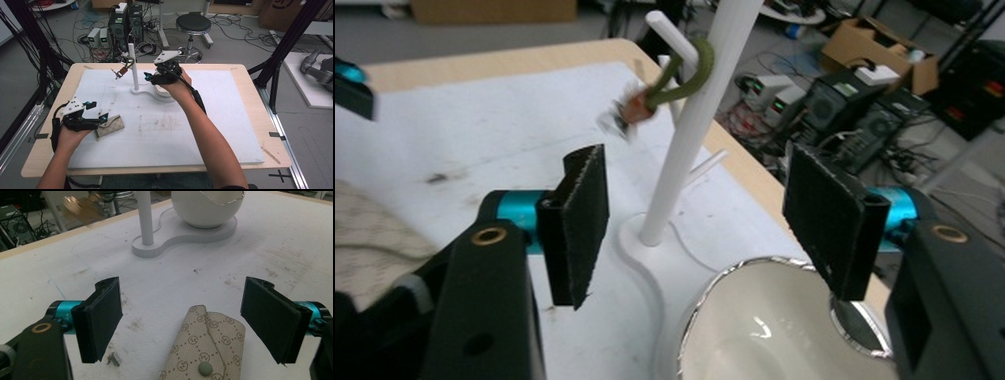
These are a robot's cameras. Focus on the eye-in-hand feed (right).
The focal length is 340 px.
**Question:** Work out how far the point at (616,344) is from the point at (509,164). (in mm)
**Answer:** 206 mm

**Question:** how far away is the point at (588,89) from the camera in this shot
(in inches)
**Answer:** 18.0 in

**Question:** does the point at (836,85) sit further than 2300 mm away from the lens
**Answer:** No

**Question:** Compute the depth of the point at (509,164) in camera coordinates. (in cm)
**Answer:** 34.6 cm

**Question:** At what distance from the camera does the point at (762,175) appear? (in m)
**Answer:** 0.450 m

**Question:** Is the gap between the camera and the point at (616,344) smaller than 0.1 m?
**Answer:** No

